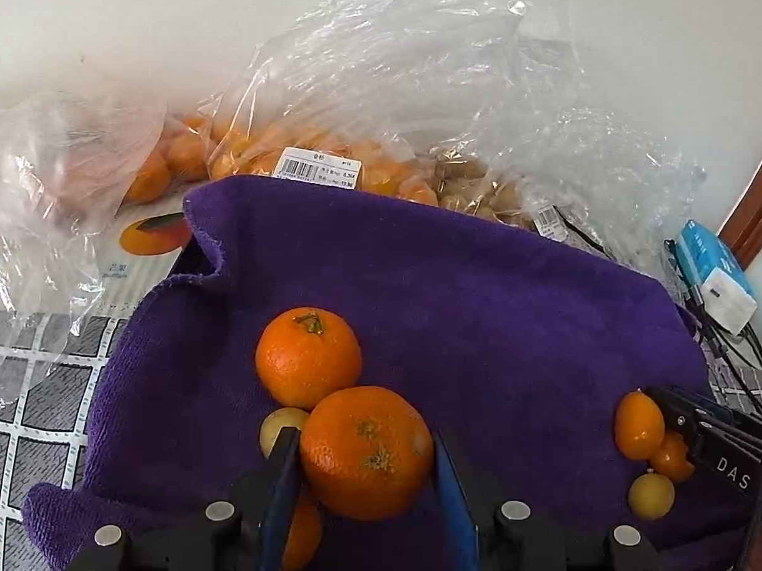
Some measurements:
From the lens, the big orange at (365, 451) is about 10 centimeters away.
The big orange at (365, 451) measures 4 centimeters across.
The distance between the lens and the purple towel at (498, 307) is 22 centimeters.
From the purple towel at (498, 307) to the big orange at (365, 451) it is 16 centimeters.
